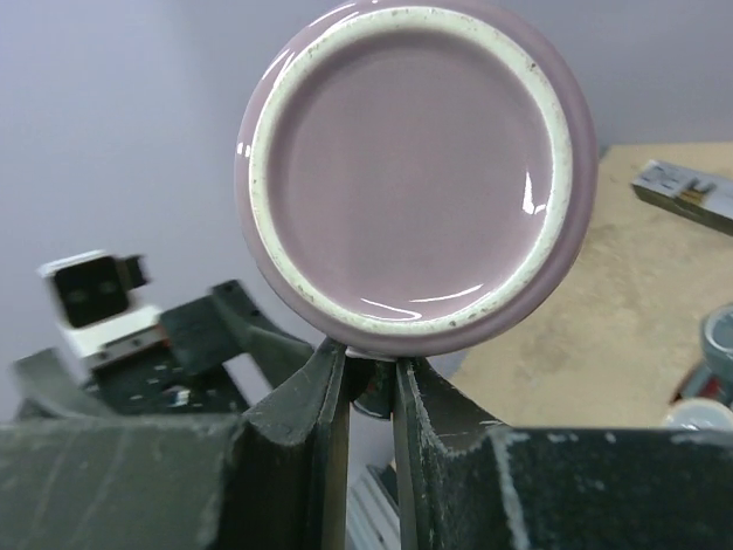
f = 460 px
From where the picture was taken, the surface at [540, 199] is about 99 mm away.
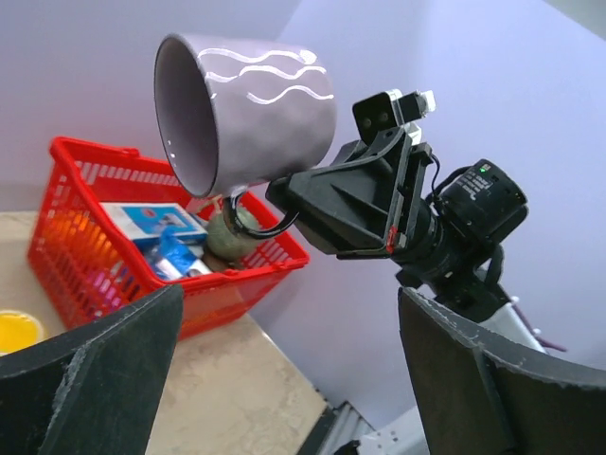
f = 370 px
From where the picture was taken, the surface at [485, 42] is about 720 mm away.
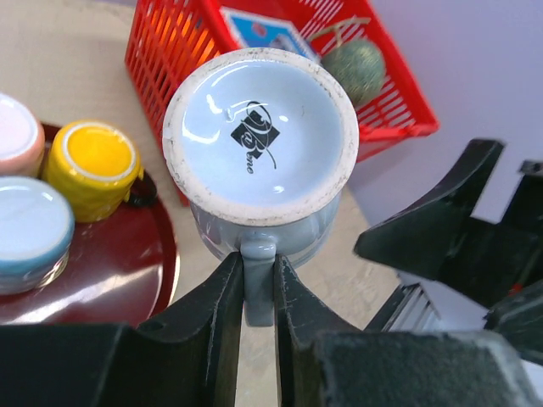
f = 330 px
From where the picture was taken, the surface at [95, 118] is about 441 mm away.
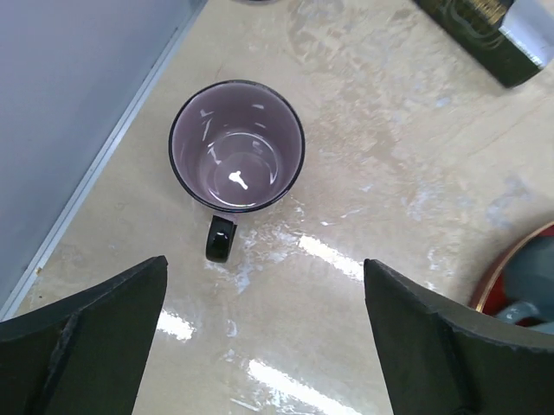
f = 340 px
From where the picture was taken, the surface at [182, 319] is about 289 mm away.
